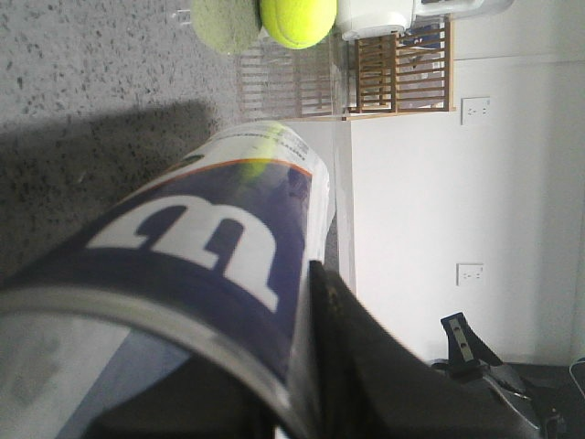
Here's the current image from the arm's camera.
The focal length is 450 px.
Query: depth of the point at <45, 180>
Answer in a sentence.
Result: The range from the camera to the point at <45, 180> is 13.1 centimeters.
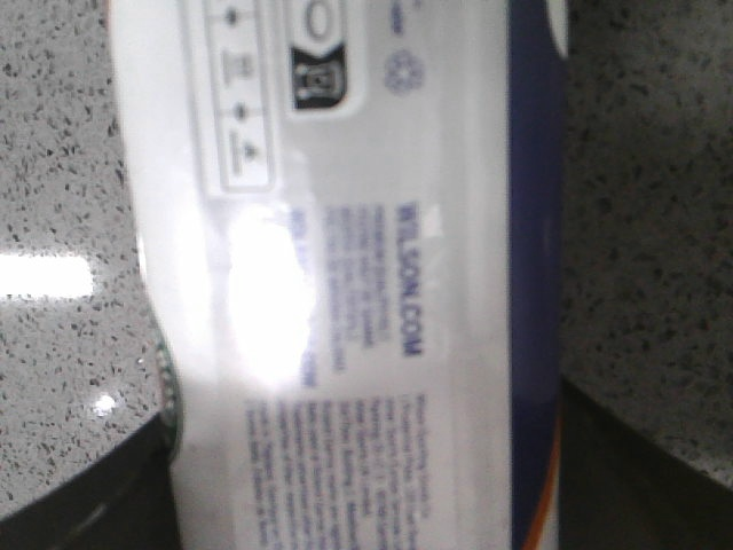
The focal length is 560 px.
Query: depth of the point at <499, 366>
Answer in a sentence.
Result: The range from the camera to the point at <499, 366> is 7.1 centimeters.
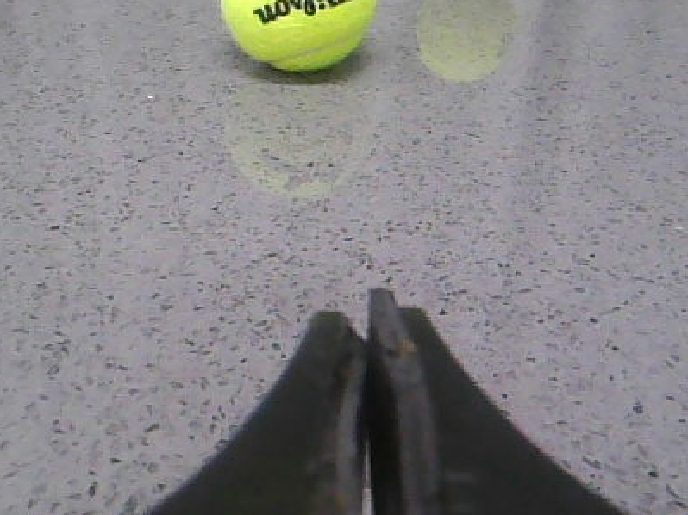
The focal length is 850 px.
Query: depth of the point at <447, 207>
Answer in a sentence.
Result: The range from the camera to the point at <447, 207> is 27.9 centimeters.
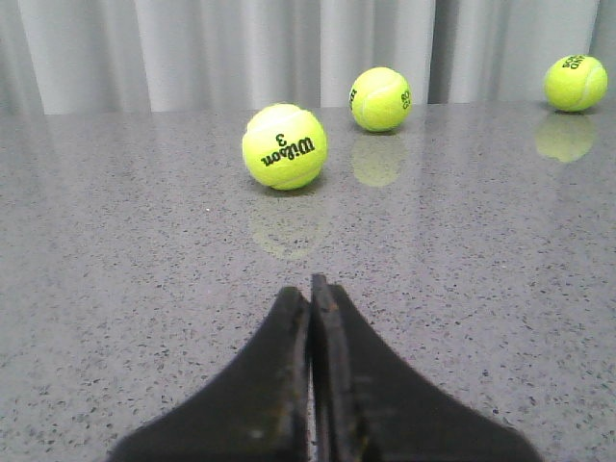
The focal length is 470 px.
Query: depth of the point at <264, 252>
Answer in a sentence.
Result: The range from the camera to the point at <264, 252> is 29.7 centimeters.
